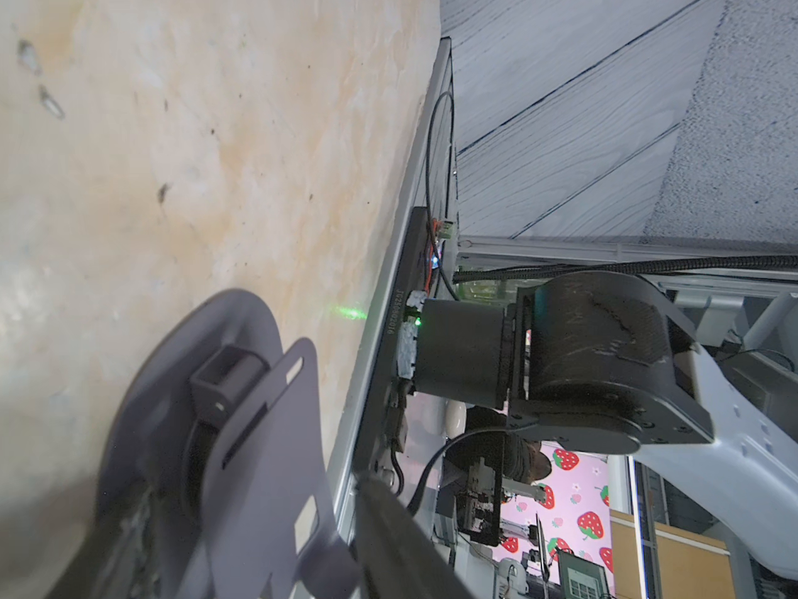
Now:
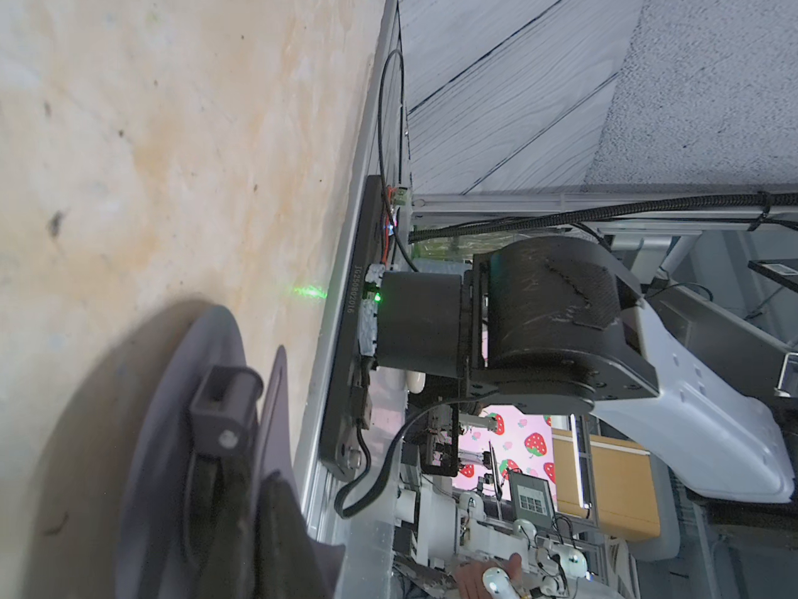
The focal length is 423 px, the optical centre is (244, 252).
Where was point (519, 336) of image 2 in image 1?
[560, 367]
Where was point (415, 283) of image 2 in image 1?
[457, 311]
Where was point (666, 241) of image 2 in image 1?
[738, 302]
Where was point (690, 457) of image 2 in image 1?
[758, 523]
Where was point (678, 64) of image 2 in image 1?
[746, 117]
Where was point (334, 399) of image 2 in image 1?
[369, 416]
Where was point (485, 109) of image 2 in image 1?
[537, 154]
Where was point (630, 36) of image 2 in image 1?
[693, 88]
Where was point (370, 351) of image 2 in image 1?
[408, 374]
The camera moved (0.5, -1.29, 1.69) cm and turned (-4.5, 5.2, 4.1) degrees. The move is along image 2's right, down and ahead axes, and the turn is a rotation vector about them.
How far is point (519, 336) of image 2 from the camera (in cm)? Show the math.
In image 1: (560, 367)
Lens distortion: small, but non-square pixels can throw off triangulation
Depth by eye ~ 21.4 cm
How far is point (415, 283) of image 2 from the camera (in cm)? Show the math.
In image 1: (457, 311)
Lens distortion: small
Without the rotation = (457, 311) rotated by (4.5, -5.2, -4.1) degrees = (412, 262)
Shift in y = 262 - 283 = -21 px
Pixels from centre = 262 - 252 = 10 px
Depth = (focal length * move down - pixels from centre * move ahead) / shift = (423 * (-1.29) - 10 * 1.69) / (-21) = (-545.67 - 16.9) / (-21) = -562.57 / (-21) = 26.8 cm
